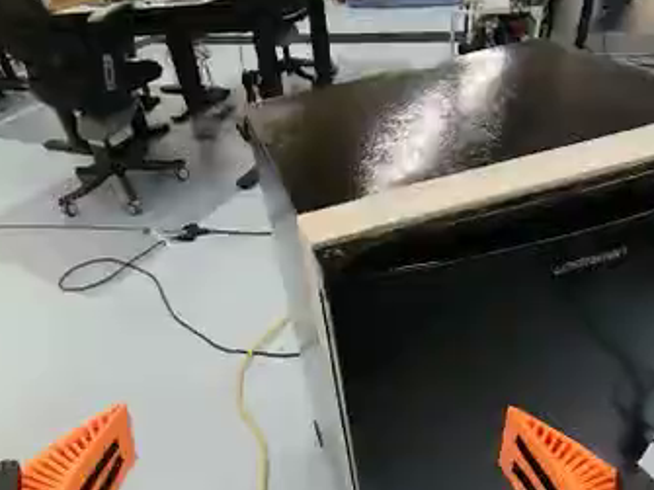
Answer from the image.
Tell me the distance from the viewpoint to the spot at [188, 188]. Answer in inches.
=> 94.4
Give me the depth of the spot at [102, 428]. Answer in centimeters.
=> 14.8
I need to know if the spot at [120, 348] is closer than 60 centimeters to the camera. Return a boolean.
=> False
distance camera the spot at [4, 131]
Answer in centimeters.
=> 364.6
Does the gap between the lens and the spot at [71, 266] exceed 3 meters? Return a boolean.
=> False
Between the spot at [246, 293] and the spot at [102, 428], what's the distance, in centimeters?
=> 148.0
